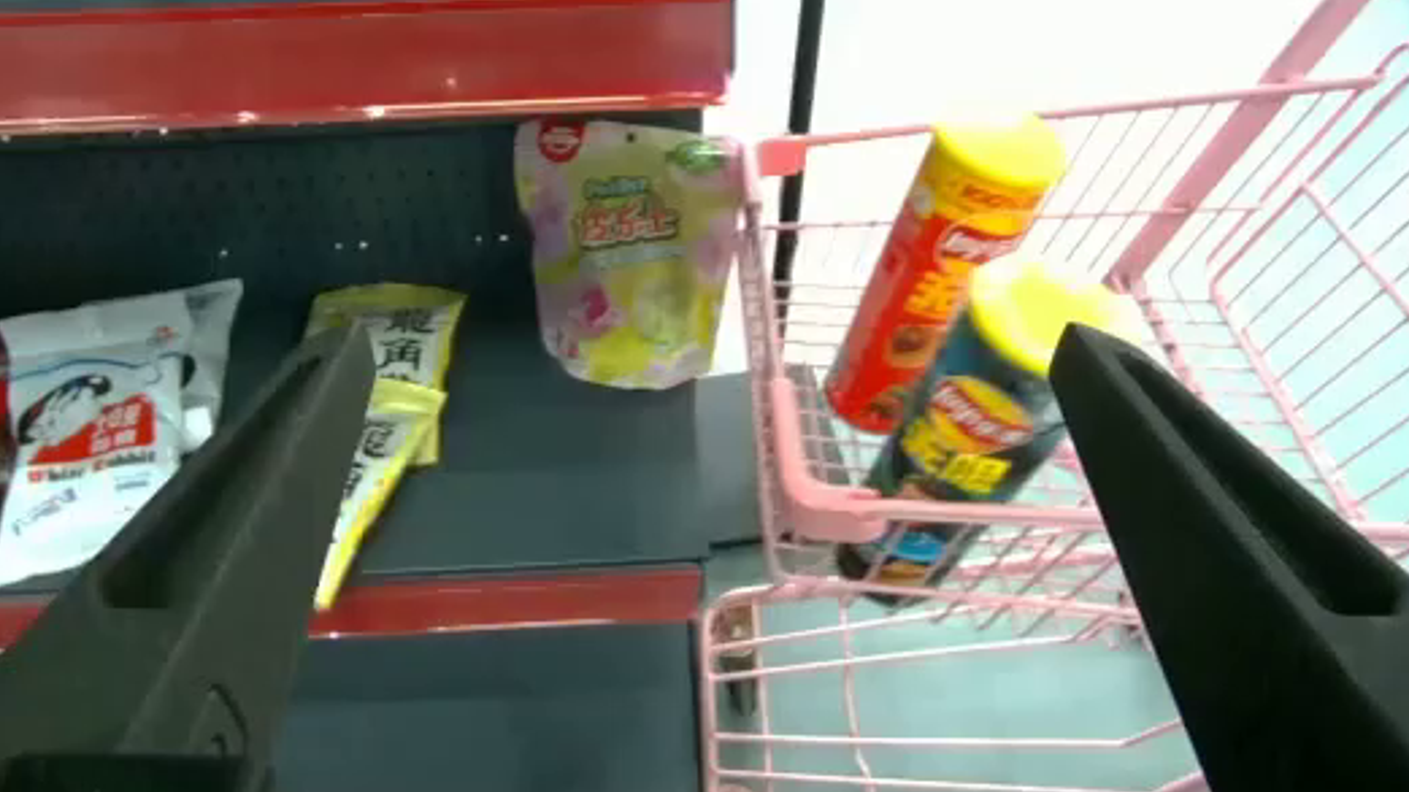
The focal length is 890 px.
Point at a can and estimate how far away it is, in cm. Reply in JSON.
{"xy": [988, 174], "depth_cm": 44.8}
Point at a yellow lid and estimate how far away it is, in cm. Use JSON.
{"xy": [1031, 295], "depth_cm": 37.2}
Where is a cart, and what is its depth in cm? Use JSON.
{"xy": [839, 679], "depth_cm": 112.1}
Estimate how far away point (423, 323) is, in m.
0.780
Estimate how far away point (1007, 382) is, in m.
0.371
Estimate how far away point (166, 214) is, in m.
0.757
